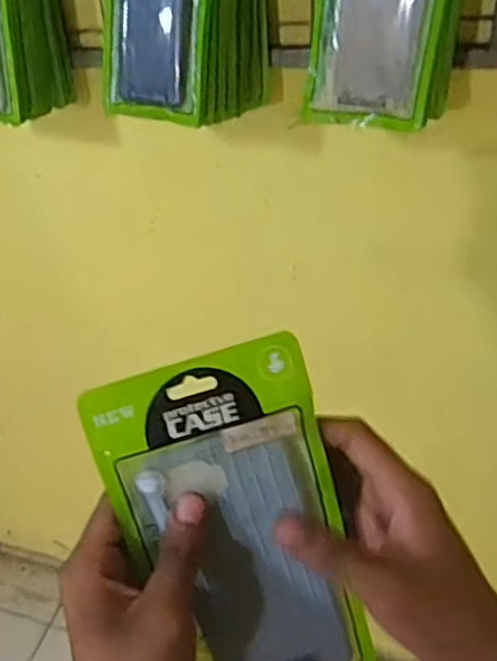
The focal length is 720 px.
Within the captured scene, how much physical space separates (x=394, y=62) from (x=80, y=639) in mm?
579

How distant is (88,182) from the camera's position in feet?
3.486

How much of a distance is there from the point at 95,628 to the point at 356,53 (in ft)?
1.881

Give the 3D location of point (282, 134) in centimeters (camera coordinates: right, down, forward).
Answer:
(3.9, -23.9, 91.7)

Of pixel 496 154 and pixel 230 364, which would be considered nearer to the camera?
pixel 230 364

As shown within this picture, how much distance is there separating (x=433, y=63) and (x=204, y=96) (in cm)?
22.0

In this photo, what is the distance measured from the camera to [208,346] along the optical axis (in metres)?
1.184

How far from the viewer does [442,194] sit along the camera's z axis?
3.063 ft

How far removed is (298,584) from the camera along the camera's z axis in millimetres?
383

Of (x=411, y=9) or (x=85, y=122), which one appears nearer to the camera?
(x=411, y=9)

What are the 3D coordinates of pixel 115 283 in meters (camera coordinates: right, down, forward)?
(-0.220, -0.076, 1.177)

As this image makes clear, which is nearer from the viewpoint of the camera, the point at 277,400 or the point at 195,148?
the point at 277,400

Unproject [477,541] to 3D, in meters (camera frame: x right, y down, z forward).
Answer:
(0.442, 0.415, 1.411)

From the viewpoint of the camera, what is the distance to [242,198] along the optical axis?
3.295 ft

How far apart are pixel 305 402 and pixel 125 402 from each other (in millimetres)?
90

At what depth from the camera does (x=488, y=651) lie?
1.131ft

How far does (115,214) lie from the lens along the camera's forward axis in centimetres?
108.9

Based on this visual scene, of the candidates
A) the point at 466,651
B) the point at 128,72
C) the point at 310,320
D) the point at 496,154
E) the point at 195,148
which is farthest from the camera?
the point at 310,320

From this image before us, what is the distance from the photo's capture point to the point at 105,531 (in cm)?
35.4

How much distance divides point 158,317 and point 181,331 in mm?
47

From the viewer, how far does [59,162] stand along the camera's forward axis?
105.1 cm

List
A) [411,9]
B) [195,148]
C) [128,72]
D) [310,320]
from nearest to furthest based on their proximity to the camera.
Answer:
[411,9]
[128,72]
[195,148]
[310,320]

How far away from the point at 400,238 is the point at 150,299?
40.7cm
